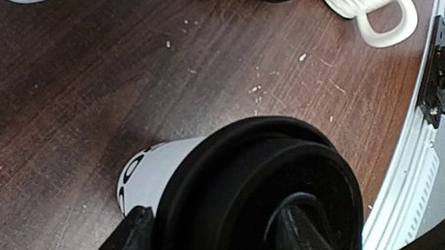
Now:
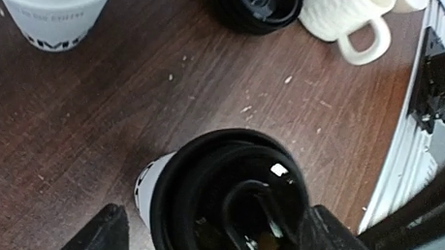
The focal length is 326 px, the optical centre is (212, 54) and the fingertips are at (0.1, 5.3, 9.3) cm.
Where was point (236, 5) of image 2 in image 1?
out of view
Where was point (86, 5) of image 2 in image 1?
out of view
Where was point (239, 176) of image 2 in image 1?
[290, 187]
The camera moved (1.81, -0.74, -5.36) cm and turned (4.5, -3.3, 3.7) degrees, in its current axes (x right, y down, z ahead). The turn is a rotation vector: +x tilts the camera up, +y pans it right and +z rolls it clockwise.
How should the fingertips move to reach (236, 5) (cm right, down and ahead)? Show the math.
Match in image 1: out of view, so can't triangulate
Estimated depth ≈ 27.4 cm
Right of the camera = (x − centre x) × depth ÷ focal length = (236 − 212) × 27.4 ÷ 326 = 2.0 cm
Down from the camera = (y − centre y) × depth ÷ focal length = (5 − 54) × 27.4 ÷ 326 = -4.1 cm
From the fingertips = (right, down, depth) − fingertips = (2.0, -4.1, 27.4) − (0.1, 5.3, 9.3) = (1.9, -9.4, 18.1) cm
Between the fingers? no
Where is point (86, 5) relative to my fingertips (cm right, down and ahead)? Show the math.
Match in image 1: out of view, so can't triangulate
Estimated depth ≈ 15.0 cm
Right of the camera ≈ -6.1 cm
Down from the camera ≈ -2.4 cm
From the fingertips = (right, down, depth) − fingertips = (-6.1, -2.4, 15.0) − (0.1, 5.3, 9.3) = (-6.2, -7.7, 5.7) cm
Between the fingers? no
